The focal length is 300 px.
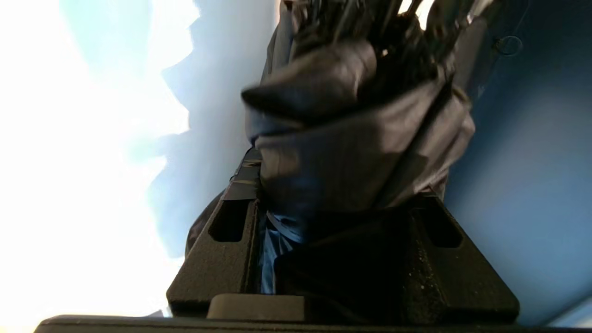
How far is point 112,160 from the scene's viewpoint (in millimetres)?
284

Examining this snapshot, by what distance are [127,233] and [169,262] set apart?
0.09 meters

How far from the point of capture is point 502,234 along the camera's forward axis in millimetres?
398

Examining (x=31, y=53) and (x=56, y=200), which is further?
(x=56, y=200)

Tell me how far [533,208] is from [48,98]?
19.95 inches

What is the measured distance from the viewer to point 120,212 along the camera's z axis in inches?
12.74

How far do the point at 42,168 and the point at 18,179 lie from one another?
0.02 metres

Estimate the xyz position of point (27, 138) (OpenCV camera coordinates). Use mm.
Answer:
(-215, -24, 235)

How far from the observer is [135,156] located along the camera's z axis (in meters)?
0.29

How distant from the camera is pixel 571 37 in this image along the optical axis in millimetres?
292

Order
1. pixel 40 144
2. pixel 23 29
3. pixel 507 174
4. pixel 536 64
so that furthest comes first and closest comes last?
pixel 507 174, pixel 536 64, pixel 40 144, pixel 23 29

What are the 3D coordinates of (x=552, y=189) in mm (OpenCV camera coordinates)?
(292, 26, 337)

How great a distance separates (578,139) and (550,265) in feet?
0.51

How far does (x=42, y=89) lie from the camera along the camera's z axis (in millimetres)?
221

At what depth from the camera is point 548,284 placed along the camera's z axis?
0.36 m

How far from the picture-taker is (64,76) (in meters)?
0.22

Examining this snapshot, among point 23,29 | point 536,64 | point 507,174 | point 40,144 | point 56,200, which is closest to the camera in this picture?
point 23,29

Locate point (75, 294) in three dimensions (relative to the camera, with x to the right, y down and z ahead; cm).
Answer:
(-27.2, 15.6, 36.1)

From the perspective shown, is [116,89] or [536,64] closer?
[116,89]

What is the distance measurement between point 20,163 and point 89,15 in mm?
138

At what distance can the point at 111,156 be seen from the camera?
28.0 cm

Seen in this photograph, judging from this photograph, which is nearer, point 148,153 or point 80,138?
point 80,138

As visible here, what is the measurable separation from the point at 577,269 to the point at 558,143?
144 millimetres
